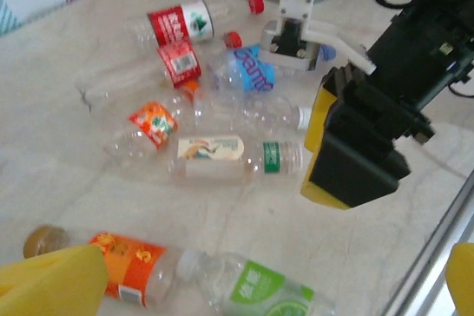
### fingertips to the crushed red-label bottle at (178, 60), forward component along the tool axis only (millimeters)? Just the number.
408

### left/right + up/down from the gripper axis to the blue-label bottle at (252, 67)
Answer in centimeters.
left by 2.8, then down by 5.1

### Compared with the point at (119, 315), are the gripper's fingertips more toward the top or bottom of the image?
top

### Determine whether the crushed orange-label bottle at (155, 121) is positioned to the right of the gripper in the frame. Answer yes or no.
no

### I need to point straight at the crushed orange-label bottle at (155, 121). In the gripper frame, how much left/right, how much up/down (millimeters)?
left by 147, then down by 102

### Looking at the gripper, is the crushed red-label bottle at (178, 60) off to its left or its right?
left

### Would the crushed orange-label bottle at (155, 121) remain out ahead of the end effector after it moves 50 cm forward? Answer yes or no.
no

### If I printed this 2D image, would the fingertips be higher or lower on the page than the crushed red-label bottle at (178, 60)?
lower

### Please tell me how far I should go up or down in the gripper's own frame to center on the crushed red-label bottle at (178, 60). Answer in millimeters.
down by 46

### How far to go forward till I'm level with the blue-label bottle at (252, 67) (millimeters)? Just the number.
389

